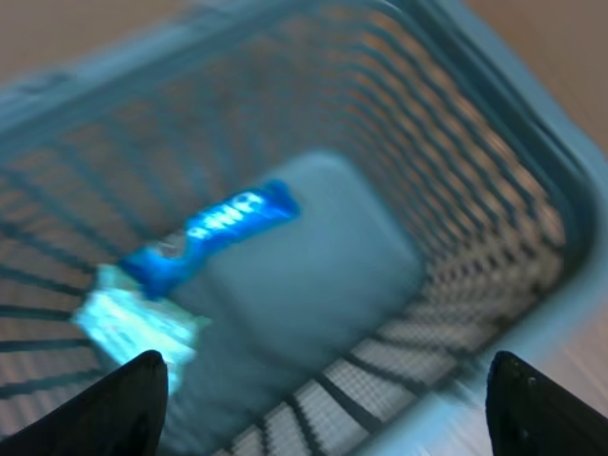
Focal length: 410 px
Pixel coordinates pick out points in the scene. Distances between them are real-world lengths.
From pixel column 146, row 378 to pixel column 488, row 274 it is 13.3 in.
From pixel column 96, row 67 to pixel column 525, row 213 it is 12.7 in.
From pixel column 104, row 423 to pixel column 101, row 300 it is 15.6 in.
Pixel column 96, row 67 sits 10.5 in from the camera.
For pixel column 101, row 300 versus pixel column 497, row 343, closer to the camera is pixel column 497, row 343.
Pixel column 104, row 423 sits 2.8 in from the camera.
